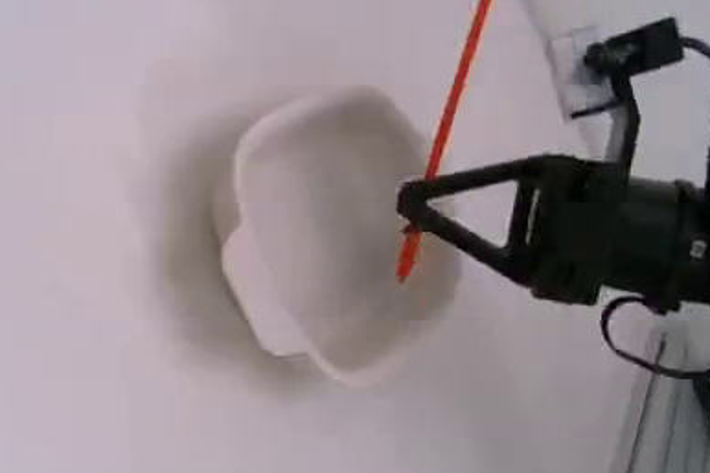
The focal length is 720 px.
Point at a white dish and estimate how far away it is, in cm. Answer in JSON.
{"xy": [304, 205], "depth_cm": 42.7}
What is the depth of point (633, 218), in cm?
32.9
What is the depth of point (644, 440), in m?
0.713
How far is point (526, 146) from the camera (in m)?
0.748
